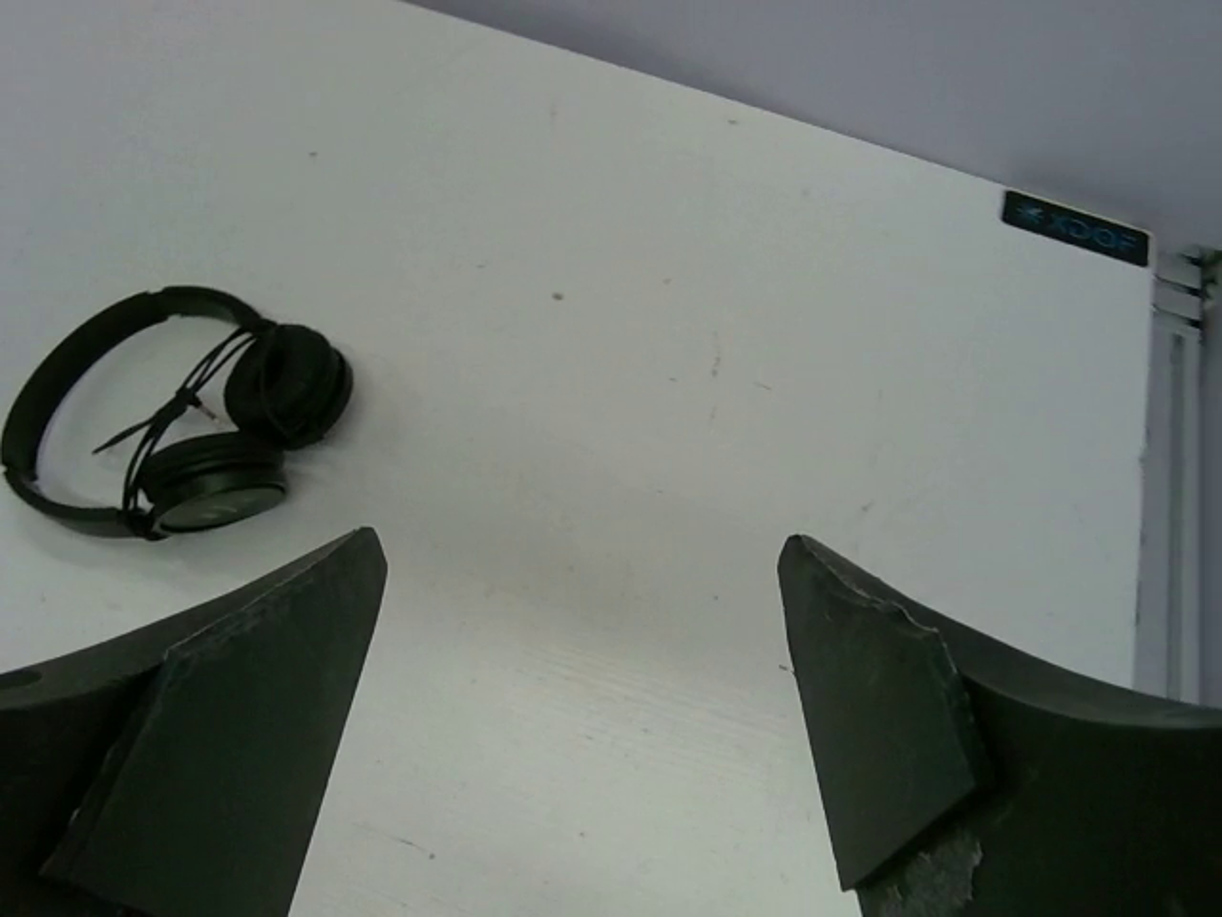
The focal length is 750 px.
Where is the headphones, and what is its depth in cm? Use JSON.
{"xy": [291, 381], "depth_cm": 39.8}
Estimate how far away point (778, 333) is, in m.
0.483
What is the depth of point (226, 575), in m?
0.405
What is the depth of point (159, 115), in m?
0.525
